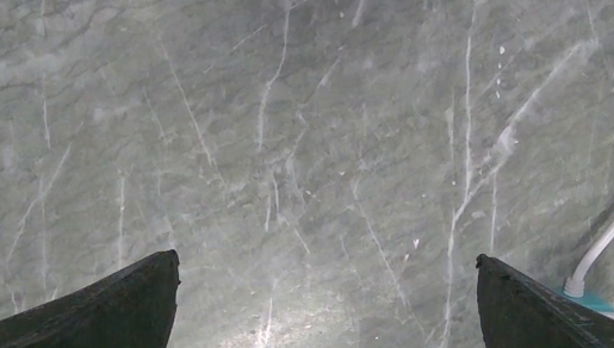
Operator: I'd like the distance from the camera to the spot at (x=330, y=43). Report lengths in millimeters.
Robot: It's about 348 millimeters away.
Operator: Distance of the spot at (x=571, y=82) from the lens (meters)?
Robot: 0.348 meters from the camera.
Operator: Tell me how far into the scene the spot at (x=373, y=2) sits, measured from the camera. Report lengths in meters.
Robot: I'd say 0.344 meters.
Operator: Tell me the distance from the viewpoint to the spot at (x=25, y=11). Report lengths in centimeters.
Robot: I'd estimate 34.8 centimeters.
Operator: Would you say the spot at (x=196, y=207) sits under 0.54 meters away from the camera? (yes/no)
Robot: yes
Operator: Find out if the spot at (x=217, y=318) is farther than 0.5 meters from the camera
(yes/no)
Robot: no
